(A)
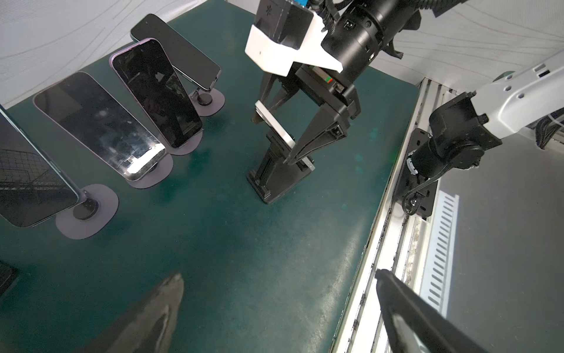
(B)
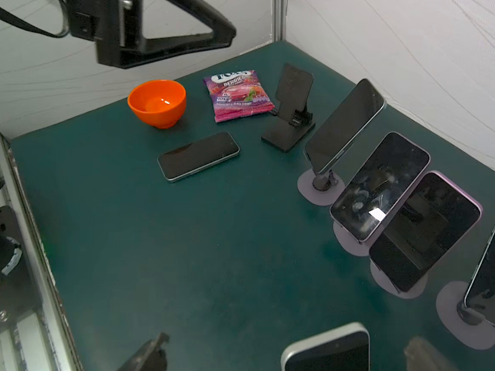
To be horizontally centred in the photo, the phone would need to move left.
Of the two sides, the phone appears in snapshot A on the left.
